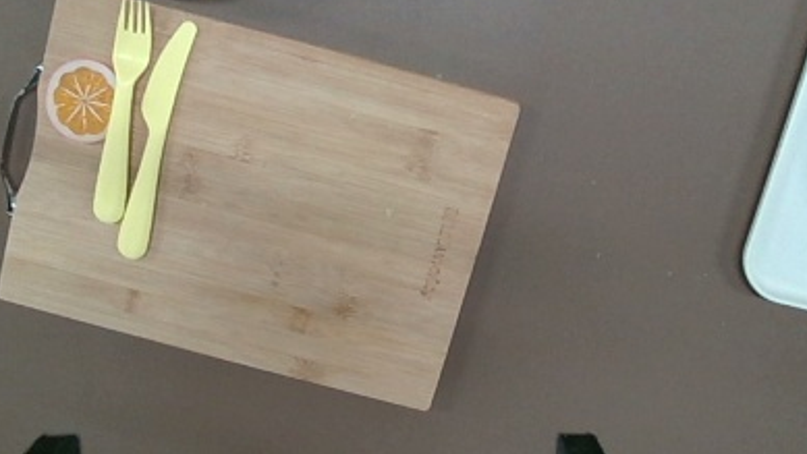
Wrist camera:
### From the fingertips, how far forward (along the gripper axis) is the orange seen at (81, 88), in cm?
40.0

### How far is the orange seen at (81, 88) laterally from where the fingertips are, in cm?
left: 19.2

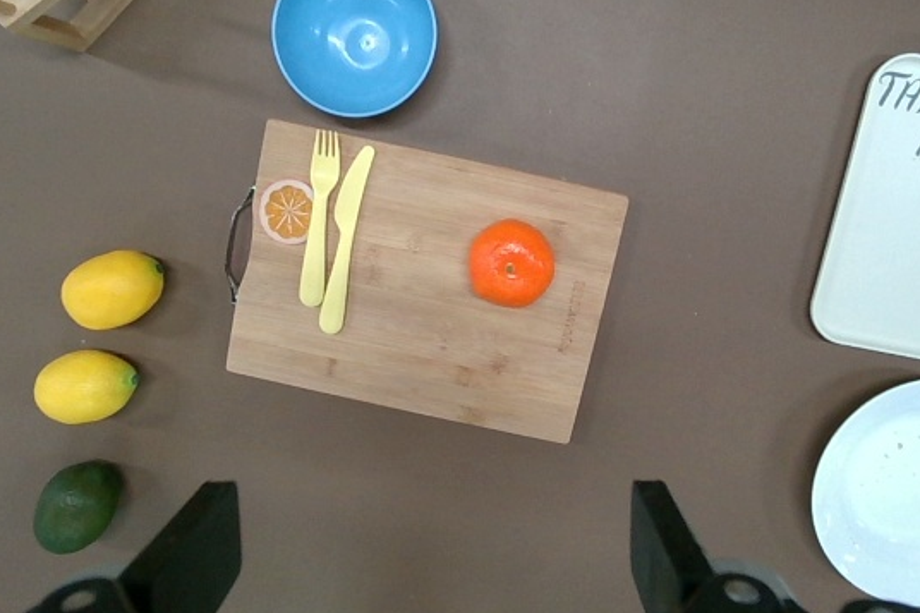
### From the fingertips, how far forward (along the gripper axis) is the orange seen at (510, 253), in cm?
38.4

### How far is the orange seen at (510, 253) laterally from where the fingertips are, in cm?
right: 3.5

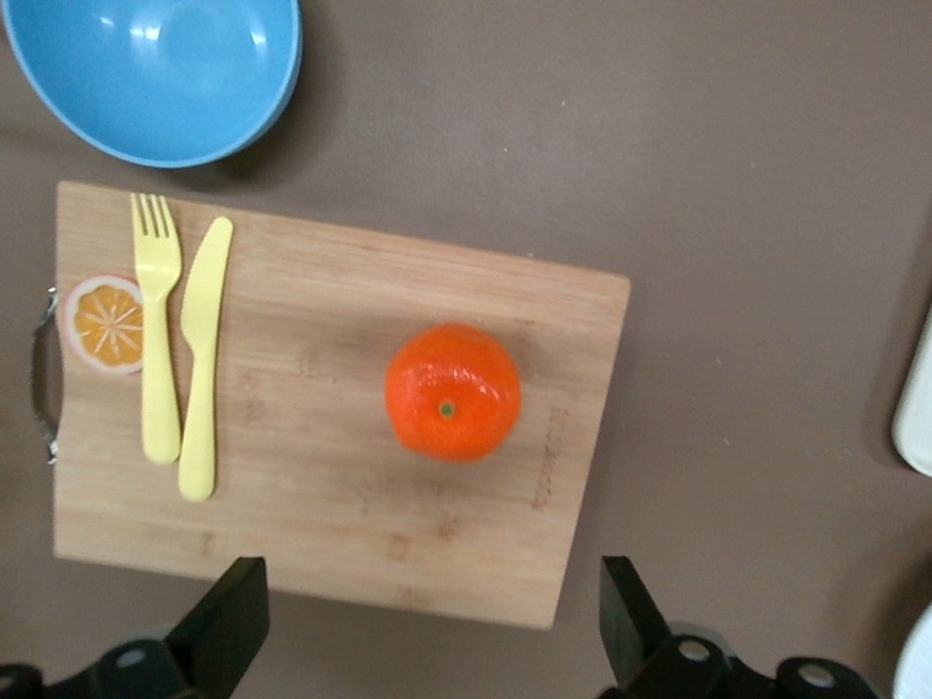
### From the fingertips, how far forward (along the gripper axis) is the orange seen at (452, 379), in cm?
12.2

### How far is the orange seen at (452, 379) laterally from where the fingertips are, in cm?
right: 0.1

